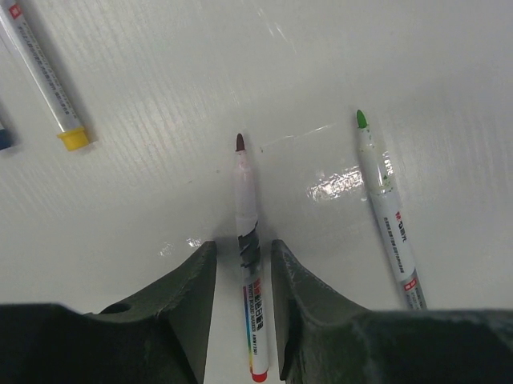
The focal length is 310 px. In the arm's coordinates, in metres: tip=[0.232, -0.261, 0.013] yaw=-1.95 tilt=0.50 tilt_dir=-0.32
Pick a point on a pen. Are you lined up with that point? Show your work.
Pen: at (383, 195)
Spot straight below the gripper: (243, 247)
Error right in the picture ≈ 0.060 m
Error up in the picture ≈ 0.028 m
Picture right, in the arm's axes = (cos(yaw), sin(yaw)) = (cos(-1.95), sin(-1.95)) = (-0.370, -0.929)
Picture up, in the arm's axes = (-sin(yaw), cos(yaw)) = (0.929, -0.370)
Move = error right × picture right + error up × picture up = 0.060 × (-0.370, -0.929) + 0.028 × (0.929, -0.370) = (0.004, -0.066) m
Goal = tip + move = (0.232, -0.261) + (0.004, -0.066) = (0.236, -0.327) m
Length of the move = √(0.004² + (-0.066)²) = 0.066 m
Lined up (within 0.02 m)? 0.066 ≥ 0.02, so no
